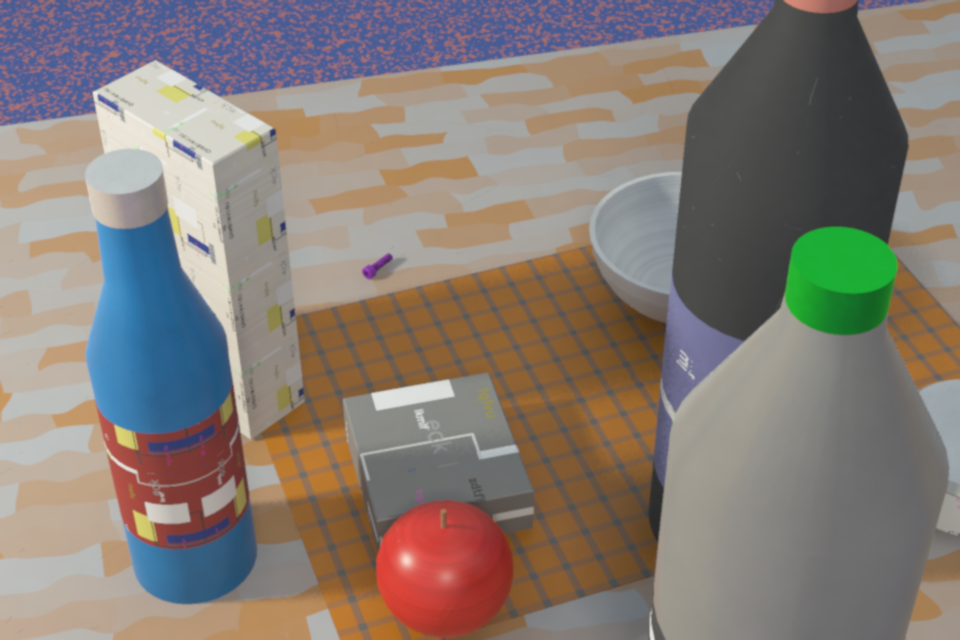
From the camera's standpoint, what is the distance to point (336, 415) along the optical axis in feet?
2.80

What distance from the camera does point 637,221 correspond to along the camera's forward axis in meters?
0.94

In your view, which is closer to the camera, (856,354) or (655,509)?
(856,354)

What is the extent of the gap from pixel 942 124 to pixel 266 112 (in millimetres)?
444

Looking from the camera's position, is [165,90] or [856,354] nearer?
[856,354]

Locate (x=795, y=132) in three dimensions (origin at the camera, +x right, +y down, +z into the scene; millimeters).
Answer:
(119, -71, 606)

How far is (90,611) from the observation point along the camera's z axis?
75.7 cm

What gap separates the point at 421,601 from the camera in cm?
70.9

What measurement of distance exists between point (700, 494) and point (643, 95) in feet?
2.04

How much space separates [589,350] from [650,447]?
0.260ft

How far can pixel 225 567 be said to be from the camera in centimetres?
75.3

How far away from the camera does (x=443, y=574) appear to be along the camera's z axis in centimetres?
70.7

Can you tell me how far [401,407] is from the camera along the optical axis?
2.681 ft

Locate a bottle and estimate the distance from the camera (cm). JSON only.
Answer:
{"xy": [803, 469], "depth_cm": 47.5}

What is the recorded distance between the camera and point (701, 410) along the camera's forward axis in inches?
19.84

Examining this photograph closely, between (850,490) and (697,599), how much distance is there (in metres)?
0.07

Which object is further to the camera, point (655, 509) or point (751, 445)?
point (655, 509)

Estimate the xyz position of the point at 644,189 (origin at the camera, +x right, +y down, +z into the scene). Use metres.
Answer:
(0.096, -0.076, 0.935)
